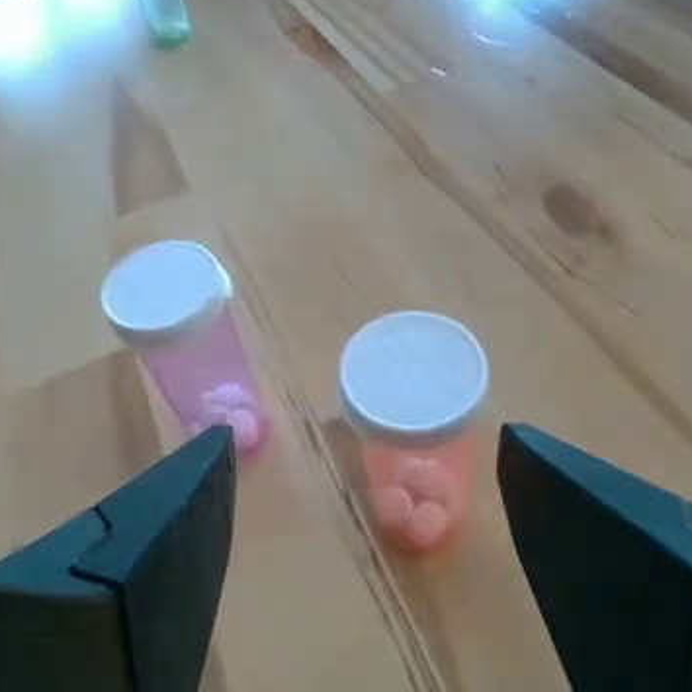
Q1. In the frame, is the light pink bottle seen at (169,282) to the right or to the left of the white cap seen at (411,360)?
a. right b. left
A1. b

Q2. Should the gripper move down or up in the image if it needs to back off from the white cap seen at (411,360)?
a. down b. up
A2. a

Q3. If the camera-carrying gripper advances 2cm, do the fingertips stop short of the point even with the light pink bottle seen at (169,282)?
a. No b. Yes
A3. b

